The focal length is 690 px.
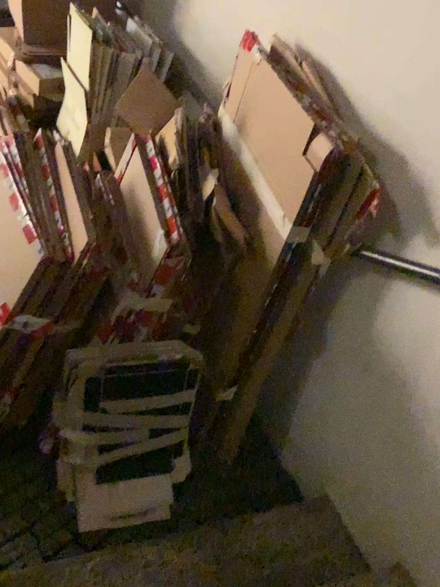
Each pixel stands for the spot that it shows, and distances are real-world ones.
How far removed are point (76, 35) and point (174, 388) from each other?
54.2 inches

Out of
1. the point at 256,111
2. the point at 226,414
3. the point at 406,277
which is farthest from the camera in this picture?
the point at 226,414

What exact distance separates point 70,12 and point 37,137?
70 centimetres

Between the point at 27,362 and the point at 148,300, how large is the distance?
42 cm

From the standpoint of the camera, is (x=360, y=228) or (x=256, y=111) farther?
(x=256, y=111)

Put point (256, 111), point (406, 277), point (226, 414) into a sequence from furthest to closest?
point (226, 414) > point (256, 111) > point (406, 277)

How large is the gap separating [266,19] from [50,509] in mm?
1617

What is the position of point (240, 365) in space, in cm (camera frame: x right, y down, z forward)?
(6, 22, 210)

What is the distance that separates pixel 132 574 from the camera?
1821 mm

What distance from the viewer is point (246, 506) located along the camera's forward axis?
7.31 feet

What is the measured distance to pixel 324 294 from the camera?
195 cm

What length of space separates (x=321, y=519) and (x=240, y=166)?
3.50 feet

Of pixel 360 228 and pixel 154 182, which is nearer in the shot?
pixel 360 228

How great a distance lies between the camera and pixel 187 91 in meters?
2.53

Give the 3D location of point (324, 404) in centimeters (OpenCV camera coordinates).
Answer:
(31, 33, 204)

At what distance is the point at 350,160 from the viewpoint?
5.58ft

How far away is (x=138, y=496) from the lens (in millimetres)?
2155

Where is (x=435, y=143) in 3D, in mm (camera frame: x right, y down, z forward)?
(467, -324, 1535)

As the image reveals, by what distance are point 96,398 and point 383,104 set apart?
1097 mm

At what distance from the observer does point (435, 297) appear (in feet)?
5.14

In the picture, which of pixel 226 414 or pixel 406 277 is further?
pixel 226 414

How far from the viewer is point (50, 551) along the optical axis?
6.56 ft

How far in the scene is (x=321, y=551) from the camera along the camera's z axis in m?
2.00
